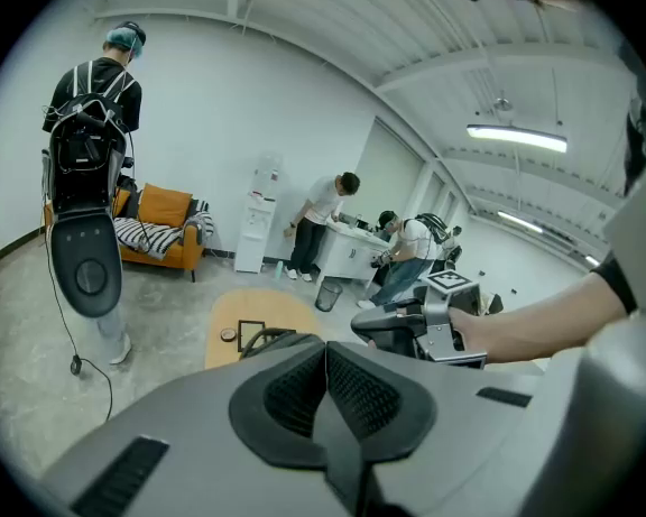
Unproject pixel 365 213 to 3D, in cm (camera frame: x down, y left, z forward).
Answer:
(-70.4, -65.3, 255.8)

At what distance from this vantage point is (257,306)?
739 mm

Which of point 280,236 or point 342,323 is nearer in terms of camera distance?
point 342,323

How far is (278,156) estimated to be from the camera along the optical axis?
149.2cm

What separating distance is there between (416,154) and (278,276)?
306.1 cm

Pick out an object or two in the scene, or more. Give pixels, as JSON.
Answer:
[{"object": "long white ceiling strip lamp", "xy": [518, 139]}]

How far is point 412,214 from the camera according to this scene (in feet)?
9.594

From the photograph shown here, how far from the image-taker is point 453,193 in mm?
3310

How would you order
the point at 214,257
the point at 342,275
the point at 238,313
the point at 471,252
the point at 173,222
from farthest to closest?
1. the point at 471,252
2. the point at 342,275
3. the point at 214,257
4. the point at 173,222
5. the point at 238,313

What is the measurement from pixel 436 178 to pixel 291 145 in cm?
316.3

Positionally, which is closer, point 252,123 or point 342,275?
point 252,123

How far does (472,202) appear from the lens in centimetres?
352.5

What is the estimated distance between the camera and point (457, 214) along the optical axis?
11.845 feet

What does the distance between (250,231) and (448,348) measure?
5.588 ft

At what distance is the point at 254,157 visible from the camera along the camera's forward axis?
5.052ft

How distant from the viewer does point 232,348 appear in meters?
0.492

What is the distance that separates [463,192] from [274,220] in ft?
13.931

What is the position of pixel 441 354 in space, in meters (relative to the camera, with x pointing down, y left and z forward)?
(0.090, -0.111, 0.126)
